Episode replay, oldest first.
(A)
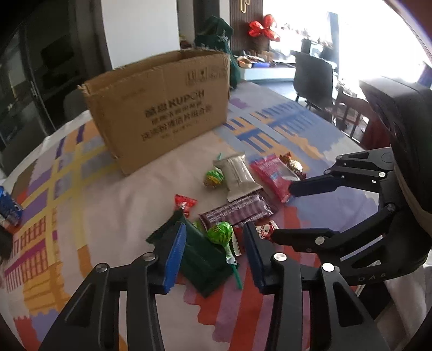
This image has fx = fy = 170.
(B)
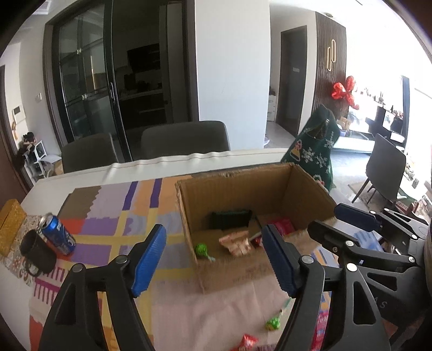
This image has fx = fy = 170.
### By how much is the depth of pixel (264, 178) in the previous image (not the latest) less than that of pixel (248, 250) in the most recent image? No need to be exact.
5 cm.

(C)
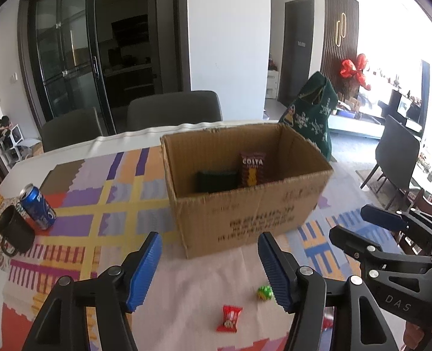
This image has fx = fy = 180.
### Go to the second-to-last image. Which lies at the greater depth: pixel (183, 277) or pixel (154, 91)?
Pixel (154, 91).

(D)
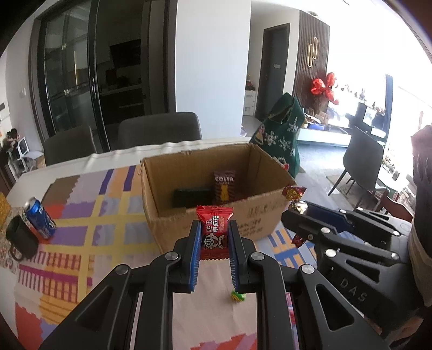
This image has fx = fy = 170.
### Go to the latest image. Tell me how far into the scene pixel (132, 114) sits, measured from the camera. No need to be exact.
Roughly 279 cm.

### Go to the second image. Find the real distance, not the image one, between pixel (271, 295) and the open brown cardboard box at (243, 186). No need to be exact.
Roughly 21 cm.

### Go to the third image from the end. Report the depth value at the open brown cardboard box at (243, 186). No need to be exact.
Roughly 30 cm.

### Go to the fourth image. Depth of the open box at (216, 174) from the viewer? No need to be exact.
Roughly 35 cm.

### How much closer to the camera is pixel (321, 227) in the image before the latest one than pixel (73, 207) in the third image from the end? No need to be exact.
9 cm.

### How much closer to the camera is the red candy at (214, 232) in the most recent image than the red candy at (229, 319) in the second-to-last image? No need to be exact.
8 cm.

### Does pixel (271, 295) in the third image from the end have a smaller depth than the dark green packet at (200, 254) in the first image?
No.

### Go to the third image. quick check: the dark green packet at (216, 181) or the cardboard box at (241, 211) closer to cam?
The cardboard box.

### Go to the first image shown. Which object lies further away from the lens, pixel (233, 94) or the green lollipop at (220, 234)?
Pixel (233, 94).

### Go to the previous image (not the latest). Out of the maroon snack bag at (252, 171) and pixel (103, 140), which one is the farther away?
Pixel (103, 140).

